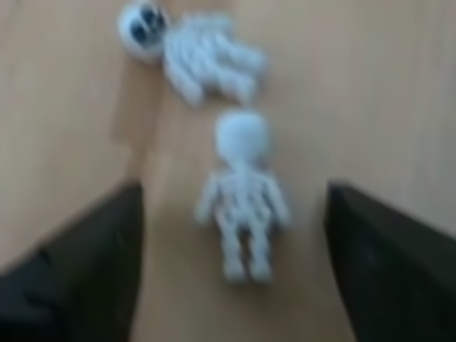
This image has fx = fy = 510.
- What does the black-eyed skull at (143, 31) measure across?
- 1.0 centimetres
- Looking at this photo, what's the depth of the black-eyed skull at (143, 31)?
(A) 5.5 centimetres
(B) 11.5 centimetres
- B
